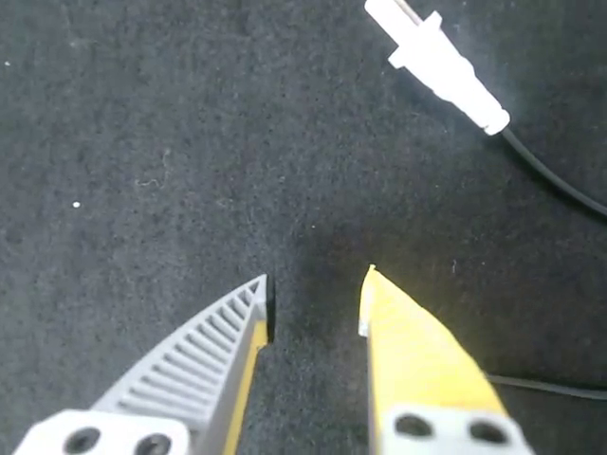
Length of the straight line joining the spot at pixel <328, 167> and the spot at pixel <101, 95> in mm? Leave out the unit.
77
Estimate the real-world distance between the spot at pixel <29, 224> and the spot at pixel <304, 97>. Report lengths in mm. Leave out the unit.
101
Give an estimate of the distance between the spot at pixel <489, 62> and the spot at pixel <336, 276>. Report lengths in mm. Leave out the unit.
81
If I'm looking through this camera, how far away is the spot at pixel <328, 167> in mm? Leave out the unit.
137
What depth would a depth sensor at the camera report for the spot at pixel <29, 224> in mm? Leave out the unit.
146
